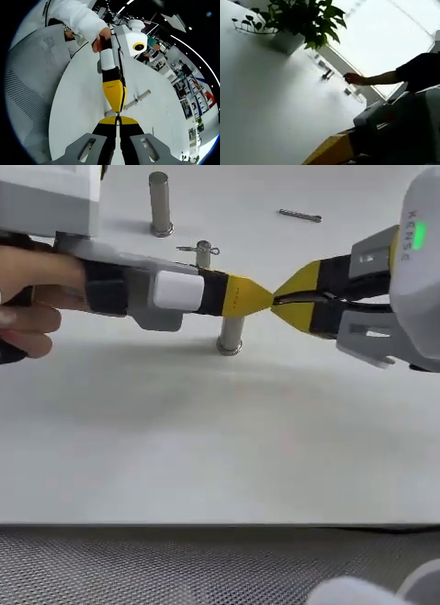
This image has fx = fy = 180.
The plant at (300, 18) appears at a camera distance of 76cm.
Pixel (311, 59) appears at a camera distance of 131cm.
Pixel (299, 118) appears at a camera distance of 41cm.
